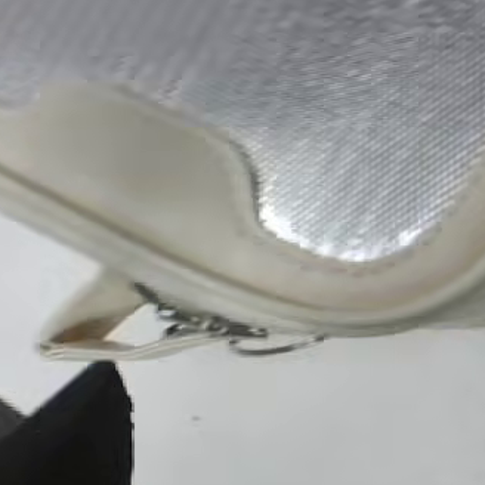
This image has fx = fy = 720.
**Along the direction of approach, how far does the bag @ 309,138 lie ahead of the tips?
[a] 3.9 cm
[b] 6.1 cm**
a

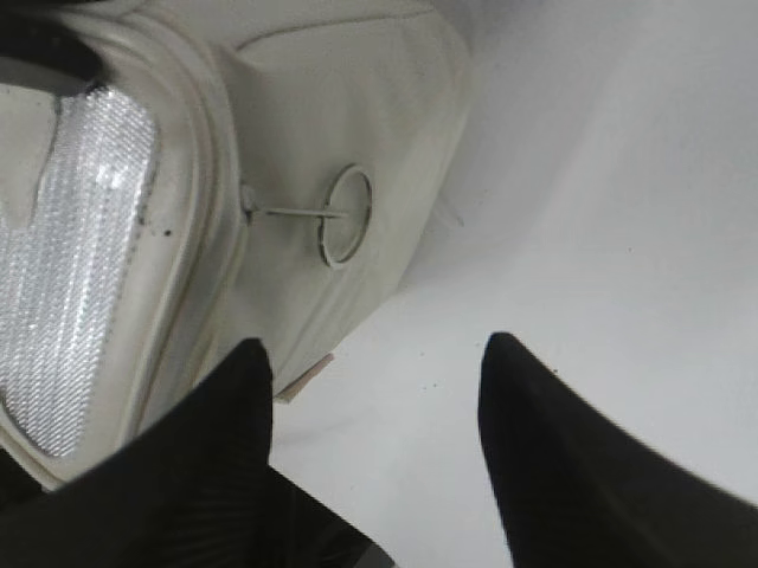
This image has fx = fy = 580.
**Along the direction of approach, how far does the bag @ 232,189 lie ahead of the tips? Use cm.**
1.0 cm.

